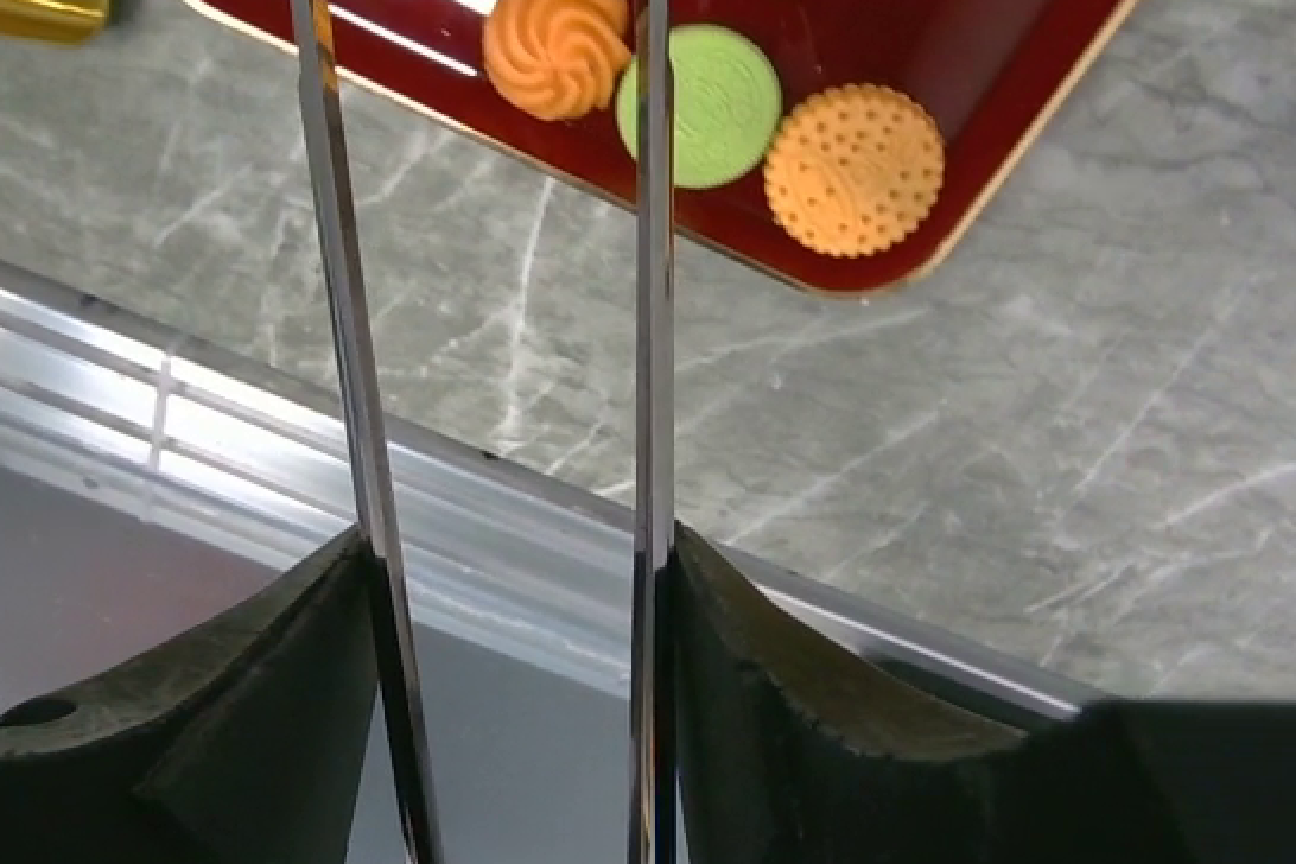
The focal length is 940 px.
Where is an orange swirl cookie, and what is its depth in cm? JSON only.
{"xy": [556, 39], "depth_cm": 24.9}
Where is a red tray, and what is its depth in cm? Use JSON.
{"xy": [964, 8], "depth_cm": 24.0}
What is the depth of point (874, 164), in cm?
25.5
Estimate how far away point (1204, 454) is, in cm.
30.8
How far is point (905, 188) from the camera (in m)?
0.258
